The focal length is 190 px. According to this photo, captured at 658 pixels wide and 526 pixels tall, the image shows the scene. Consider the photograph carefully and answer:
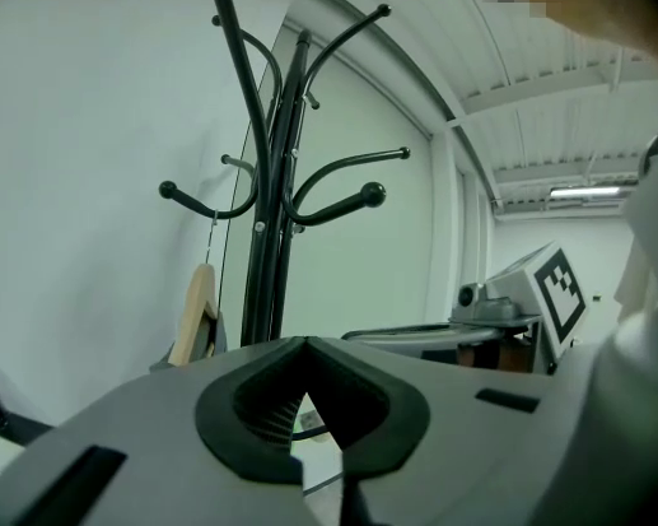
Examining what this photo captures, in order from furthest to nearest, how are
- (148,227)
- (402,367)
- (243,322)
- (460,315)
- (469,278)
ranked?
(469,278)
(148,227)
(243,322)
(460,315)
(402,367)

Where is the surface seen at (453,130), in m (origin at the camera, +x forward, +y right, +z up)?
(1.539, 1.300, 1.294)

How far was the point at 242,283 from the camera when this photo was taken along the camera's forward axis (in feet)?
2.025

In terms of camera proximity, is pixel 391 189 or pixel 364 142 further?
pixel 391 189

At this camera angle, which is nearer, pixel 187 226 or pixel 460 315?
pixel 460 315

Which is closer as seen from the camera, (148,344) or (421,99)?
(148,344)

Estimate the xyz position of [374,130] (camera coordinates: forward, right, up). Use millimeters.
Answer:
(1005, 295, 788)

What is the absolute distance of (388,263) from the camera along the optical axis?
3.721ft

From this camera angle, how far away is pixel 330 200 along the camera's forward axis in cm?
82.6

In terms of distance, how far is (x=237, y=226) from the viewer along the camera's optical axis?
59.2 cm

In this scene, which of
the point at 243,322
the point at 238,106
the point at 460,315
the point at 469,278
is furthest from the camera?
the point at 469,278

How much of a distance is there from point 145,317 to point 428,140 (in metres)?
2.180

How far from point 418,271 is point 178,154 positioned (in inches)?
59.14

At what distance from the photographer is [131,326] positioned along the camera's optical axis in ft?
0.949

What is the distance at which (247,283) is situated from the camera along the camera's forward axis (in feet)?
0.666

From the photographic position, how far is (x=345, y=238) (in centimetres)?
89.8

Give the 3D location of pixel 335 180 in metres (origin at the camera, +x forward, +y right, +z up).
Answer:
(0.837, 0.035, 0.379)

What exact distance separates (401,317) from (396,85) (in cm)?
163.0

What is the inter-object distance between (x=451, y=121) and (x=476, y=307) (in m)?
2.078

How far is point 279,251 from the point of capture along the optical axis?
0.716 ft

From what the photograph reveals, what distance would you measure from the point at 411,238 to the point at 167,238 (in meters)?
1.347

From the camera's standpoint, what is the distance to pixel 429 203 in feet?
4.873

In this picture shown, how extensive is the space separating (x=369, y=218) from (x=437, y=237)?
84.9cm
